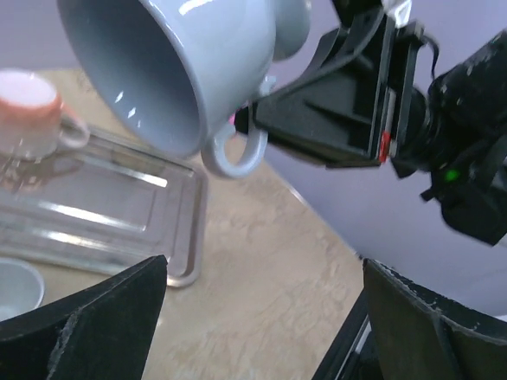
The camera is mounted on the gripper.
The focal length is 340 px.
Seen from the camera, to align the gripper with the mug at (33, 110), should I move the gripper left or right? -> left
If you push the mug sideways from its right side, as seen from the camera, does it move toward the gripper or away from the gripper? -> away from the gripper
Turning the camera which way, left or right, would fail to move the metal tray at (99, 208) toward the centre of the frame? -> right
